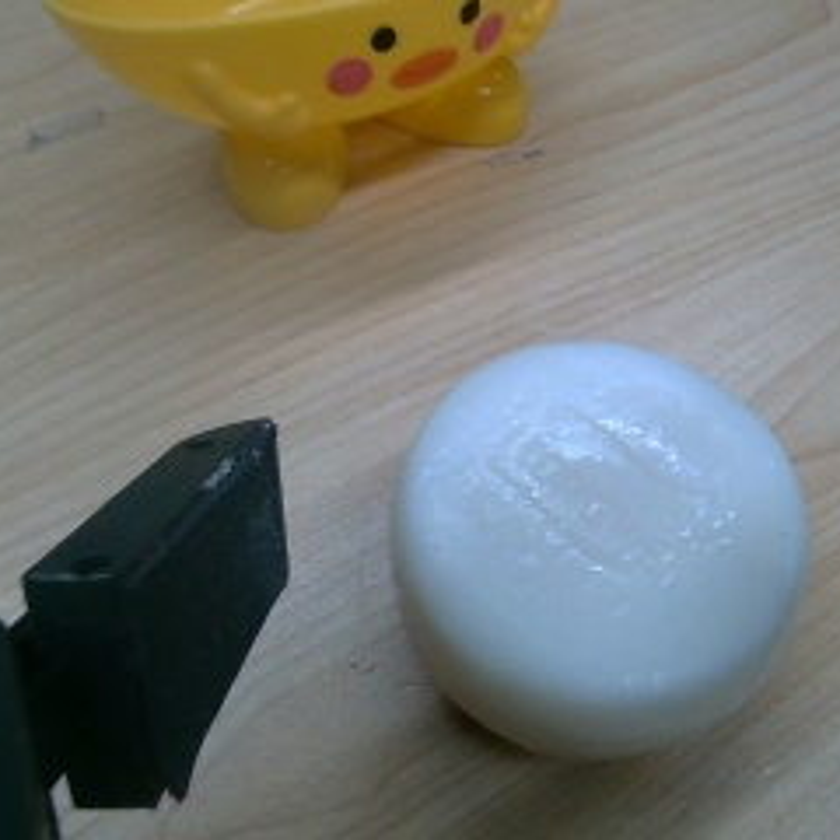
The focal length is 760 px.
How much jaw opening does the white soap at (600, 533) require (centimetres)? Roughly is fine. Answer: 6
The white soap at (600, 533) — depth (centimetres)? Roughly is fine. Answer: 11
